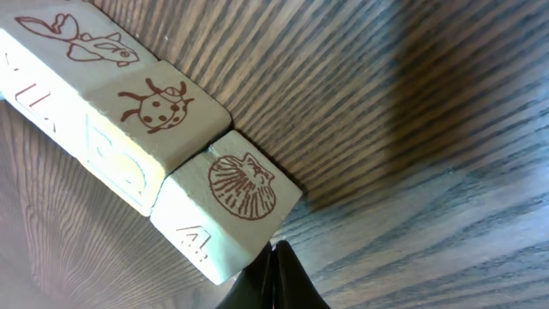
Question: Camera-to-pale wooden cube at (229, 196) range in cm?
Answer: 8 centimeters

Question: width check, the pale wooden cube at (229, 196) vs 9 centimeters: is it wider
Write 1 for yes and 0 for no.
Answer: 0

